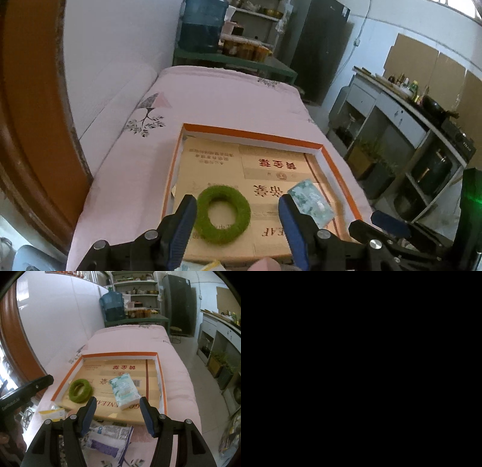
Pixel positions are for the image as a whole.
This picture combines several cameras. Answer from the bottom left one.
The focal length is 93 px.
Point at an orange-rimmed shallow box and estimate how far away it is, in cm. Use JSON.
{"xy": [120, 354], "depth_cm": 32.7}
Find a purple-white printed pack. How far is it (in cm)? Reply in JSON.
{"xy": [108, 440], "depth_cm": 14.0}
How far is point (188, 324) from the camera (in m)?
1.494
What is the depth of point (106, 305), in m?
0.910
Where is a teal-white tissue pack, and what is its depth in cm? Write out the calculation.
Pixel: (124, 391)
Endpoints: (114, 396), (135, 386)
Size in pixels = √((135 − 114)² + (396 − 386)²) = 23 px
True size ≈ 5.1 cm
Depth = focal length × true size / size in pixels = 93 × 5.1 / 23 = 20.6 cm
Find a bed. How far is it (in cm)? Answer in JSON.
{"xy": [132, 338], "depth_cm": 48.1}
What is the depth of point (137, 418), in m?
0.182
